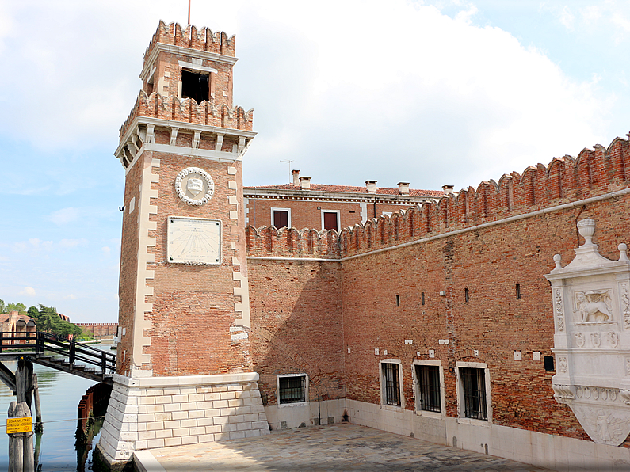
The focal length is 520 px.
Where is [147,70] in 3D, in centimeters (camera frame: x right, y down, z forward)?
(-520, -511, 1605)

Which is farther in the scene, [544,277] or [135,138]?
[135,138]

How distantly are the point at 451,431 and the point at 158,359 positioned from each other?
23.6ft

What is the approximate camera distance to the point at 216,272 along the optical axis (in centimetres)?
1404

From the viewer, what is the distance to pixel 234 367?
13.8 m

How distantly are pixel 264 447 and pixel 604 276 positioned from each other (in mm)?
8153

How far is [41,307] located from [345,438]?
7762 centimetres

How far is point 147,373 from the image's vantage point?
41.5 ft

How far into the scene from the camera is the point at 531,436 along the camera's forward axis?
10.1 meters

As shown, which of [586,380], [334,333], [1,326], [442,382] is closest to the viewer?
[586,380]

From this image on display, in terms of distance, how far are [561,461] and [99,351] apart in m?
12.5

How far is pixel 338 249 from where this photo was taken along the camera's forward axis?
16.6m

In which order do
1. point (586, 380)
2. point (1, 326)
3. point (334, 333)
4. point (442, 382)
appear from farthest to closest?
point (1, 326) → point (334, 333) → point (442, 382) → point (586, 380)

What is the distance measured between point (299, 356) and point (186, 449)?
4349mm

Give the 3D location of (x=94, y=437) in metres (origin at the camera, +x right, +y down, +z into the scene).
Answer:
(-7.65, 7.00, 17.98)

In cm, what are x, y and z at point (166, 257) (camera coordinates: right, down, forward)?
(-385, 56, 1340)

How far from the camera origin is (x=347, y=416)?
1566cm

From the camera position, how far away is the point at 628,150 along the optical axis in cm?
892

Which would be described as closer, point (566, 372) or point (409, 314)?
point (566, 372)

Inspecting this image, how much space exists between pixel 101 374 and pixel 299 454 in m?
7.07

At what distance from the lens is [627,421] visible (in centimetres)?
848

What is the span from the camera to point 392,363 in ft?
46.3

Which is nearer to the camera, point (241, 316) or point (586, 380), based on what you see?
point (586, 380)
